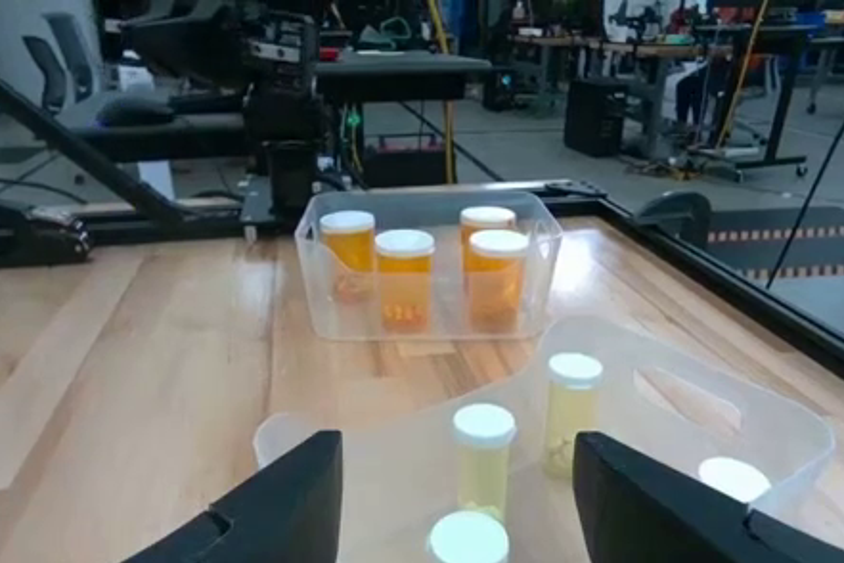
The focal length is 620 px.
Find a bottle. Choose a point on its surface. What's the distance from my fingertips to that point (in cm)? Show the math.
Where the fingertips would meet: at (465, 454), depth ≈ 10.9 cm
Bottle: at (575, 370), depth ≈ 31.7 cm
Ahead = object depth − fingertip depth = 31.7 − 10.9 = 20.8 cm
Right of the fingertips ≈ 7.6 cm
Down from the fingertips ≈ -0.7 cm
Distance = √(ahead² + right² + down²) = √(20.8² + 7.6² + (-0.7)²) = 22.2 cm
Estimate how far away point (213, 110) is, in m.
1.16
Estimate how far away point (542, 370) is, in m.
0.34
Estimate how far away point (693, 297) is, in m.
0.57
